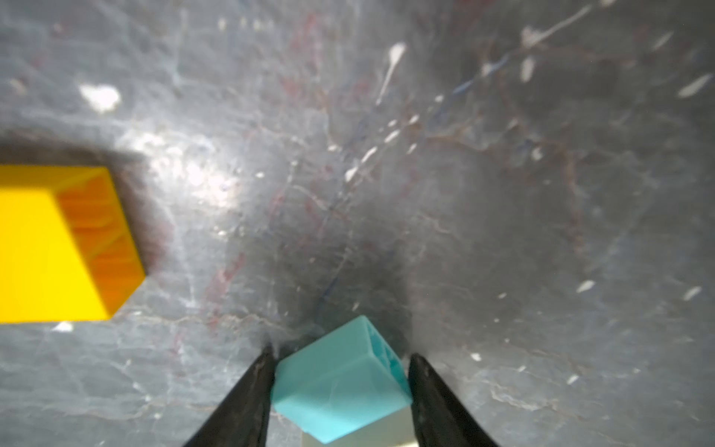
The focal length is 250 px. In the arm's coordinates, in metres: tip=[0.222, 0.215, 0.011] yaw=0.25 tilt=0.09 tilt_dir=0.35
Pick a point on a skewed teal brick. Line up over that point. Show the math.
Skewed teal brick: at (332, 390)
Going straight down, the gripper lands at: (345, 366)
Offset right in the picture ~ -0.005 m
Offset up in the picture ~ 0.004 m
Picture right, in the arm's axes = (cos(yaw), sin(yaw)) = (cos(0.25), sin(0.25)) = (0.969, 0.247)
Picture up, in the arm's axes = (-sin(yaw), cos(yaw)) = (-0.247, 0.969)
Move = offset right * picture right + offset up * picture up = -0.005 * (0.969, 0.247) + 0.004 * (-0.247, 0.969) = (-0.006, 0.003) m
New position = tip + move = (0.222, 0.215) + (-0.006, 0.003) = (0.216, 0.218) m
Distance to move = sqrt((-0.006)**2 + 0.003**2) = 0.007 m
Lined up before moving (within 0.02 m)? 0.007 < 0.02, so yes
